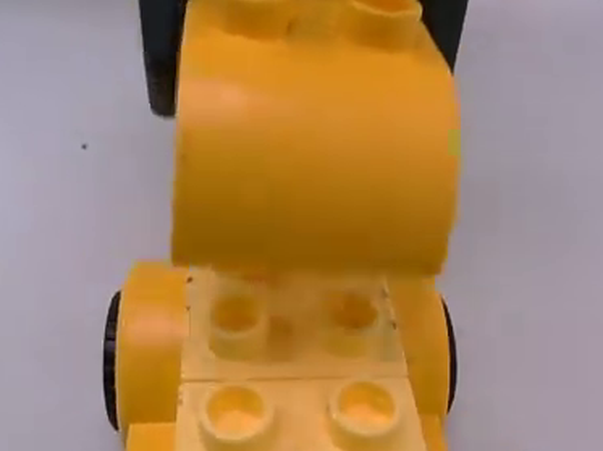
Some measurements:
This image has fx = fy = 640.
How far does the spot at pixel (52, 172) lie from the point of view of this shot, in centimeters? 18.8 cm
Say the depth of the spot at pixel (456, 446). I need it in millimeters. 124 mm
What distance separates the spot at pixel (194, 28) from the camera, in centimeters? 7.7 cm
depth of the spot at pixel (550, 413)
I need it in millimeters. 132 mm
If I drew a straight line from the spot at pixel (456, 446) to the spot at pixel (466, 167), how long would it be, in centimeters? 10.2 cm
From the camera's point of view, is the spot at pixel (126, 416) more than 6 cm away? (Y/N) Y
